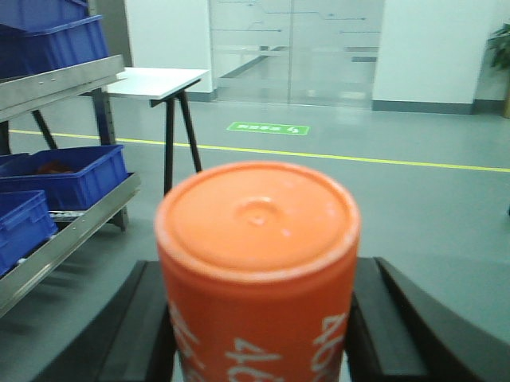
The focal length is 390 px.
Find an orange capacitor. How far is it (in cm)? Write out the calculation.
Pixel: (256, 263)
Opposite edges: (162, 271), (355, 271)
Apparent span = 355 - 162 = 193 px
Physical span ≈ 4.0 cm
Depth = focal length × physical span / apparent span = 390 × 4.0 / 193 = 8.1 cm
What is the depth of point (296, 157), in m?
2.974
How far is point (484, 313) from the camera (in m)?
1.520
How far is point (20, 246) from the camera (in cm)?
129.2
